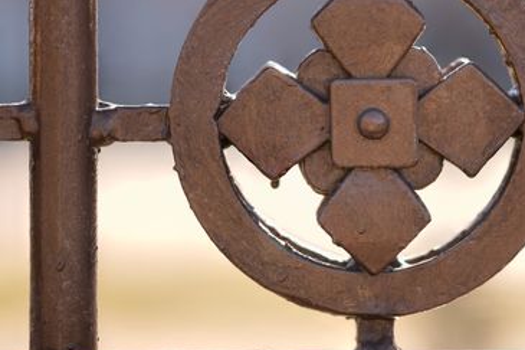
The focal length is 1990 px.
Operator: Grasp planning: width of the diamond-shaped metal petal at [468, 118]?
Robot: ~3.4 centimeters
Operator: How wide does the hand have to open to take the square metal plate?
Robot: ~2.9 centimeters
